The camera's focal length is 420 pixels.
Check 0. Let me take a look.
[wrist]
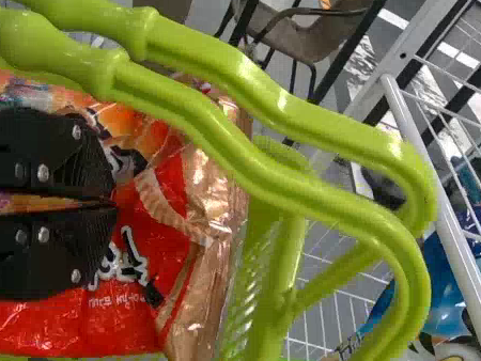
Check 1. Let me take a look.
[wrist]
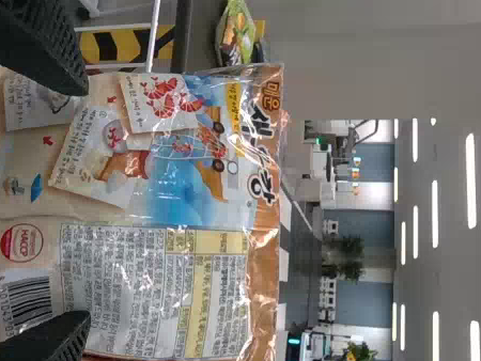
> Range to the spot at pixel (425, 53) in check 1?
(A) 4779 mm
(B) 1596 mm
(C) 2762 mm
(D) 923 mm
B
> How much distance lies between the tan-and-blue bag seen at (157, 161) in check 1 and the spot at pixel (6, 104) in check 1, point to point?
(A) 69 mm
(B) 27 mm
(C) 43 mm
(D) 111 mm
A
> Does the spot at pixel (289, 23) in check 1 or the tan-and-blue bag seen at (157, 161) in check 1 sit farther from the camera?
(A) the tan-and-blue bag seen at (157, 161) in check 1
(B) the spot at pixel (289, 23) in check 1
B
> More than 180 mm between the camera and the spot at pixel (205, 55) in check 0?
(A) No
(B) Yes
A
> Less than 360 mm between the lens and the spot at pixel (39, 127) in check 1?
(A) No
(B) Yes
B
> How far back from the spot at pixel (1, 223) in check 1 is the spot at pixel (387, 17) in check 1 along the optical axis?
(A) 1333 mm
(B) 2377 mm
A
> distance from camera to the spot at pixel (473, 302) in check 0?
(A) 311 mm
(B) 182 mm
B
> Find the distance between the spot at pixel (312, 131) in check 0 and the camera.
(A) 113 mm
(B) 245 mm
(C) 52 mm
A
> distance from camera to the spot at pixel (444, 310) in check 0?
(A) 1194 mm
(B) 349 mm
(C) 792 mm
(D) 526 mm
B
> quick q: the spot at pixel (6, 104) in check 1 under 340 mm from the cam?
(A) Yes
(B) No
A
